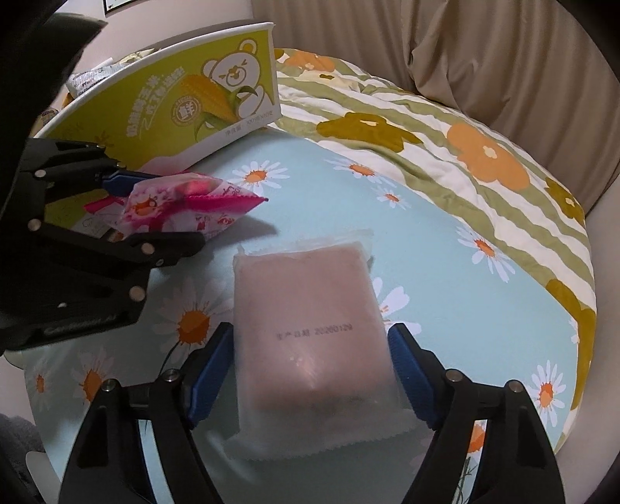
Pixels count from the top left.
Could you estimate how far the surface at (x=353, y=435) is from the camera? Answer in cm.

approx. 7.4 cm

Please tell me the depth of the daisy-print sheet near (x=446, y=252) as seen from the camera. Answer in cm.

approx. 14.5 cm

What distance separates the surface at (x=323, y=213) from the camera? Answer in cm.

approx. 16.3 cm

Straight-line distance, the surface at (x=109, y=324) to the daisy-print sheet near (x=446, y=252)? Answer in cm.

approx. 18.9 cm

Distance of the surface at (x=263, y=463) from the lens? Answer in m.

approx. 0.081 m

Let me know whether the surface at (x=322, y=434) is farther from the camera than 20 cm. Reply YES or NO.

NO

